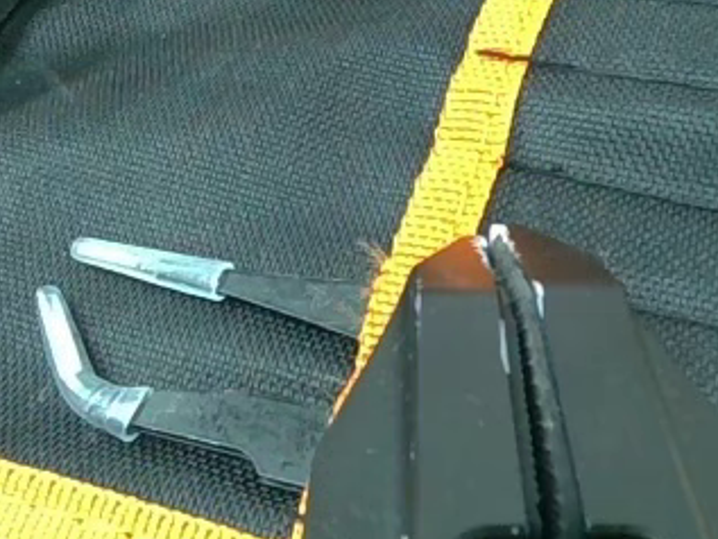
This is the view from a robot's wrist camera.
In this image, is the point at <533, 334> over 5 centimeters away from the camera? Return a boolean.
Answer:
True
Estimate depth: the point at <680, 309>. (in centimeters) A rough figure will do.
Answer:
Roughly 10 centimeters
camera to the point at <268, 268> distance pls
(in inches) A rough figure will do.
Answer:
Roughly 4 inches
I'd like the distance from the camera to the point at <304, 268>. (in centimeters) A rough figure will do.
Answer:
Roughly 11 centimeters
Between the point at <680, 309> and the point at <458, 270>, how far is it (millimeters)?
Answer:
Roughly 28 millimeters
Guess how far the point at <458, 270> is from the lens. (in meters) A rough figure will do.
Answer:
Roughly 0.09 meters
